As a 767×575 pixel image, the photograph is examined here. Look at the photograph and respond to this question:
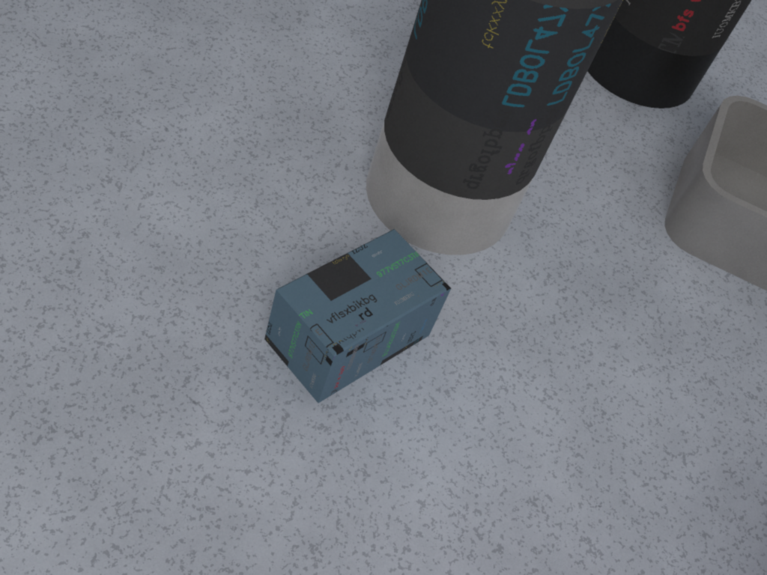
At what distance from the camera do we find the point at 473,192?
428 millimetres

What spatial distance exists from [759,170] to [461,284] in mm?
214

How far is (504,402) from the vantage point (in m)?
0.417

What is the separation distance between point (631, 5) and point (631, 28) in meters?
0.013

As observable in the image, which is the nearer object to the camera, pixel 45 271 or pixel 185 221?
pixel 45 271

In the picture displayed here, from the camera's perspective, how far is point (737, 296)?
491mm

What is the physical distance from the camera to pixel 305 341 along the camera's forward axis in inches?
14.94

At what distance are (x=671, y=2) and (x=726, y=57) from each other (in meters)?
0.125

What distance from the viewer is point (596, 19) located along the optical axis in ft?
1.191

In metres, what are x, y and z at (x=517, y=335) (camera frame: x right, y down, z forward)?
(0.062, 0.022, 0.442)

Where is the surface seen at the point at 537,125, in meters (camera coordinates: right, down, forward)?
(0.064, -0.068, 0.402)

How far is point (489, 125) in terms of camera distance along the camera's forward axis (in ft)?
1.300

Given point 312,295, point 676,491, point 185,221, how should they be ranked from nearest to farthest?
1. point 312,295
2. point 676,491
3. point 185,221

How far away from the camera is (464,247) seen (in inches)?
18.08

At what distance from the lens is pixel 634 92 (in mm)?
564

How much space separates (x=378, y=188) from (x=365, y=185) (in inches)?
0.83

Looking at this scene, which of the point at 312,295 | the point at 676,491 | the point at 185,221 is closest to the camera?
the point at 312,295

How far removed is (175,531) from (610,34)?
37.4cm

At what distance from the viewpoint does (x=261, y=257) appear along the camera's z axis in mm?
435

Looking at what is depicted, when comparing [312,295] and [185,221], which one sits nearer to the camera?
[312,295]

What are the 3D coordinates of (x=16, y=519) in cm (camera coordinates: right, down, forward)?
(-12.9, 8.2, 33.9)

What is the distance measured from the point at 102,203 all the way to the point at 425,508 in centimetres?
19.8
